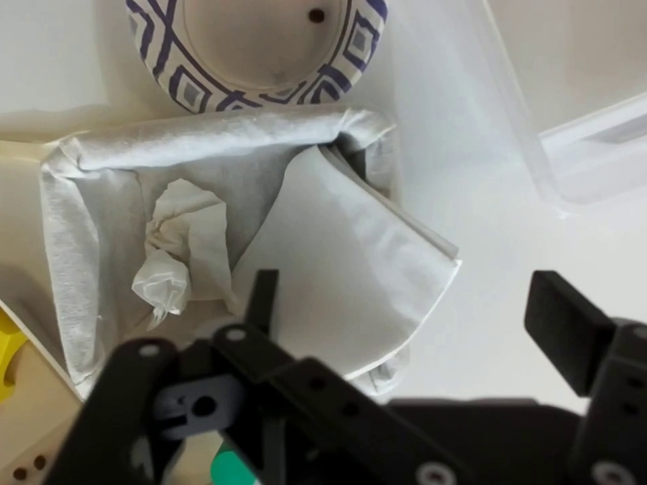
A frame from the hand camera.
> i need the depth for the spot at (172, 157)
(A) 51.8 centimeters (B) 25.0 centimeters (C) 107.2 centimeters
(B) 25.0 centimeters
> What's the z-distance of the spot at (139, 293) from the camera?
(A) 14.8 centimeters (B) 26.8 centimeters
(B) 26.8 centimeters
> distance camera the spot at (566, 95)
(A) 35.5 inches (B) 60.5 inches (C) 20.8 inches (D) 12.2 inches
(D) 12.2 inches
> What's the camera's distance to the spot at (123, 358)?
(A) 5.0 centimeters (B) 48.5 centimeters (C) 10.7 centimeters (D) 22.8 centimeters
(C) 10.7 centimeters
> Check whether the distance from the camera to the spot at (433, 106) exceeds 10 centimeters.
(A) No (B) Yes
(B) Yes
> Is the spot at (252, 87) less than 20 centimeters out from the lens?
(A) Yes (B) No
(B) No
